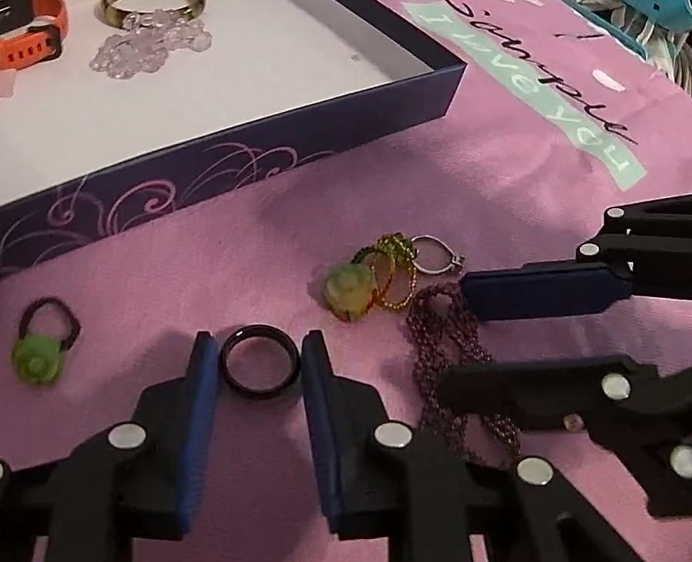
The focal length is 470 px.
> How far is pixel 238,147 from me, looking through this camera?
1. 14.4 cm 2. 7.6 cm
1. 14.4 cm
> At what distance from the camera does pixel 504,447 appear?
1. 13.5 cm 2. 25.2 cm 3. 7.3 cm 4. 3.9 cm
1. 13.5 cm
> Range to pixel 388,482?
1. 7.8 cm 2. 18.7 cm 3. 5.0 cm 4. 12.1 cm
1. 7.8 cm
